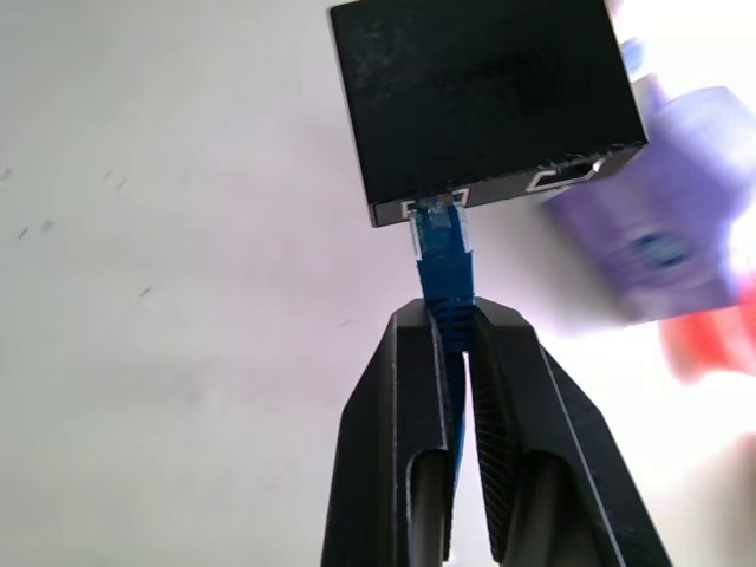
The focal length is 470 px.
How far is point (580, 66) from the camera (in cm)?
8.8
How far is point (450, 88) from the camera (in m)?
0.09
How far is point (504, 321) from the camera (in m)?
0.09
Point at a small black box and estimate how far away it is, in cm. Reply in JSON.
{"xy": [489, 100], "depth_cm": 9.0}
